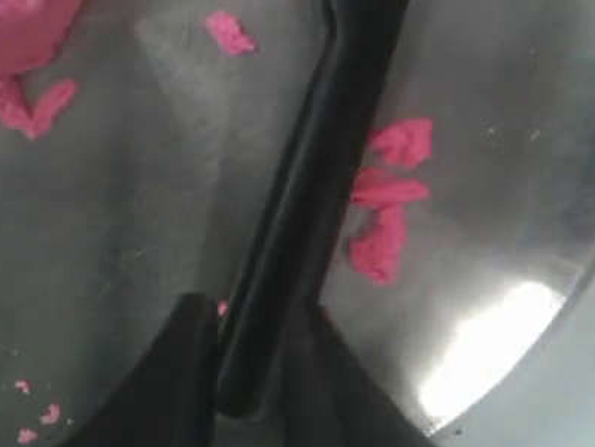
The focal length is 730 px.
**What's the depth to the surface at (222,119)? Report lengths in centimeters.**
17.0 centimeters

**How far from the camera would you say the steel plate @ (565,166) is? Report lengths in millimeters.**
187 millimeters

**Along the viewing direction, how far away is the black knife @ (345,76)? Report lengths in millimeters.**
162 millimeters

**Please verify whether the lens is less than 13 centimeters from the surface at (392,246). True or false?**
false

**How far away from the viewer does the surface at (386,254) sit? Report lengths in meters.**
0.181 meters

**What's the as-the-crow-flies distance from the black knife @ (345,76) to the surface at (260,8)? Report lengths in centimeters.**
2.6 centimeters

